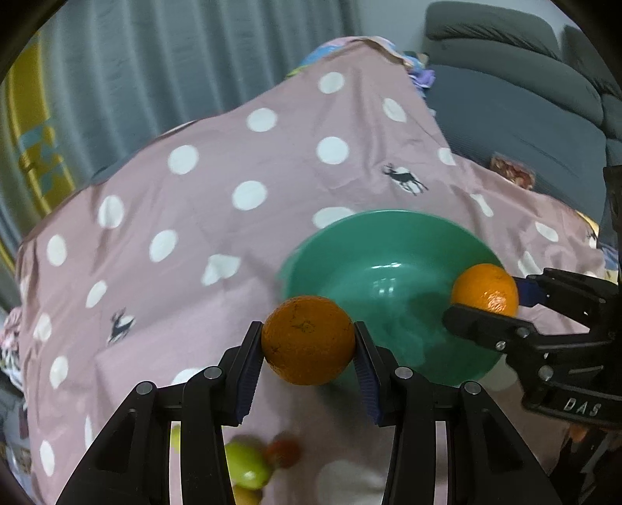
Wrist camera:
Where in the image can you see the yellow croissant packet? I can't answer that: there isn't a yellow croissant packet in the photo.
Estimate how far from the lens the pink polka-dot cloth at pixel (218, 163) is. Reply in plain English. The camera sees the pink polka-dot cloth at pixel (218, 163) at a depth of 45.2 cm.
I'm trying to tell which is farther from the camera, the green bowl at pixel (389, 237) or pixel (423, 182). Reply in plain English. Depth comparison of the green bowl at pixel (389, 237) and pixel (423, 182): the farther is pixel (423, 182).
